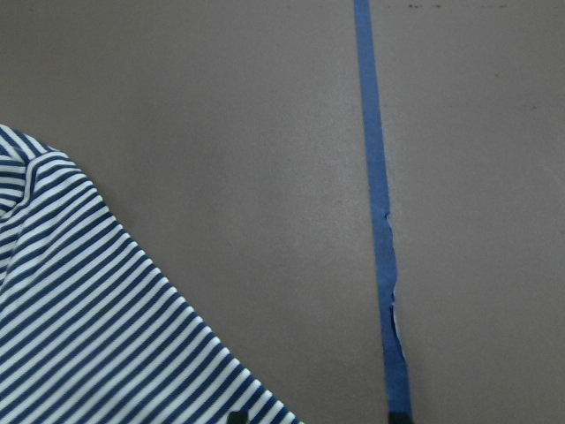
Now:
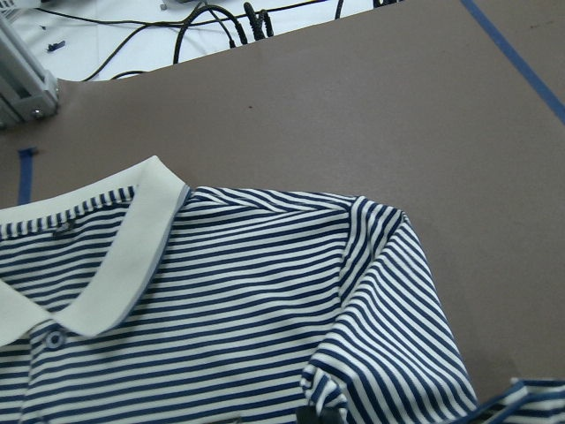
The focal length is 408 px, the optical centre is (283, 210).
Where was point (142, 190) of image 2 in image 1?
out of view
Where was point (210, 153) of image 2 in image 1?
out of view
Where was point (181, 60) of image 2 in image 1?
out of view
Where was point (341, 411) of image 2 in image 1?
out of view
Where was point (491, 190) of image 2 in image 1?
[227, 193]
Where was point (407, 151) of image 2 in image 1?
[166, 116]
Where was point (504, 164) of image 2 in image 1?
[263, 166]
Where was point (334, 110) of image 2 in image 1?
[119, 41]
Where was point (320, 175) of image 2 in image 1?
[52, 114]
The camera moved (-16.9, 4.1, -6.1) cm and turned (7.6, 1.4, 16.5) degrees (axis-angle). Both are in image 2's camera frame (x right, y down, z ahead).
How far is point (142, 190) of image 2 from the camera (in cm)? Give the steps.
In image 1: out of view, so can't triangulate
Depth by eye ≈ 28.6 cm
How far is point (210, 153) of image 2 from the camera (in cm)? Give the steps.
In image 1: out of view, so can't triangulate
Depth by eye ≈ 31.3 cm
